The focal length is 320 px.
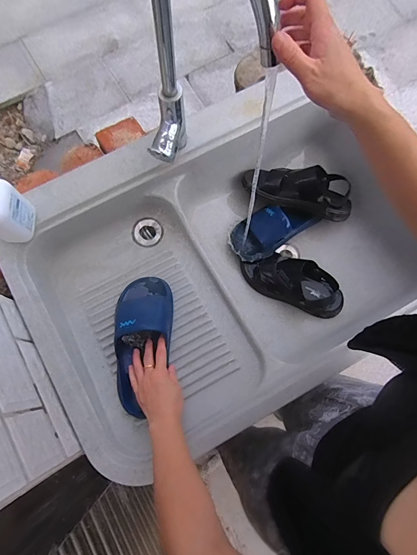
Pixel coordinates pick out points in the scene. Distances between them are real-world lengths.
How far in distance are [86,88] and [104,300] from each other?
129.6cm

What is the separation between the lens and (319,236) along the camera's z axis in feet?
2.671

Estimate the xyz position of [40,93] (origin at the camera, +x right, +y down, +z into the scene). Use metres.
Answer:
(-0.747, -0.803, 1.499)

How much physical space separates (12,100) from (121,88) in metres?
0.480

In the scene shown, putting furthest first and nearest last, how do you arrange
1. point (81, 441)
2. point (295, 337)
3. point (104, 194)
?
point (295, 337) → point (104, 194) → point (81, 441)

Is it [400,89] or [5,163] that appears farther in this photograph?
[400,89]

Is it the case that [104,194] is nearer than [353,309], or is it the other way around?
[104,194]

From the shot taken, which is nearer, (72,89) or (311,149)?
(311,149)

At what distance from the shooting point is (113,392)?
0.541 metres

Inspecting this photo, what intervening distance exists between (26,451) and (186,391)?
248 millimetres

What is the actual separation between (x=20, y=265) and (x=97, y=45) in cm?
142.9

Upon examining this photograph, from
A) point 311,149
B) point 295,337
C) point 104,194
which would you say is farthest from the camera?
point 311,149

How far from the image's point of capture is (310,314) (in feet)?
2.375

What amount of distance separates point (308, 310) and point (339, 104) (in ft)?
1.524

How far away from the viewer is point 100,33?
159.1 cm

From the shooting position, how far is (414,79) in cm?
159.6

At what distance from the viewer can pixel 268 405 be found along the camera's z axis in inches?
19.69

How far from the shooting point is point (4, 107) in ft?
4.863

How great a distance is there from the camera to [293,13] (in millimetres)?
357

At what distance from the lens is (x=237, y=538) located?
3.334ft

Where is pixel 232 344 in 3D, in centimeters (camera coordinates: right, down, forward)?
(4.5, 12.7, 57.2)

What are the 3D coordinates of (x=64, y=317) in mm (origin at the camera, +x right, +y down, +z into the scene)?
(-275, 80, 598)

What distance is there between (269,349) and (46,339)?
0.427 meters
